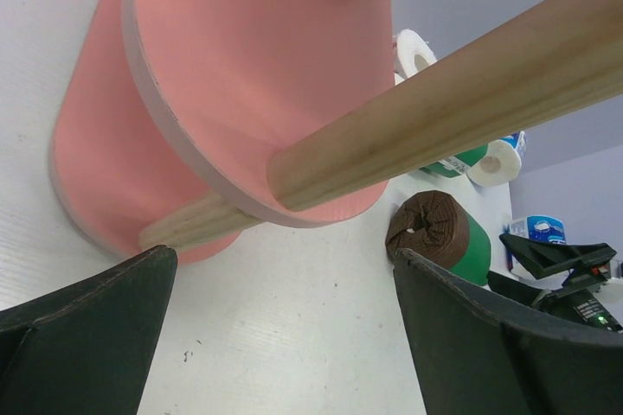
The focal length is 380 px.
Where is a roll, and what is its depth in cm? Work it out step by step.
Position in the image: (433, 228)
Edges: (392, 217), (490, 247)
Size in the image = sqrt((490 - 392)^2 + (247 - 217)^2) = 102 px
True size ≈ 14.1 cm
Distance from the camera = focal length * true size / size in the image = 380 * 14.1 / 102 = 52.5 cm
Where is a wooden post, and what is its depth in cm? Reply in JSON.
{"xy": [576, 52], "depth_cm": 8.6}
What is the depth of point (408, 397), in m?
0.493
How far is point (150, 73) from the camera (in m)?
0.146
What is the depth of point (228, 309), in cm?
35.6
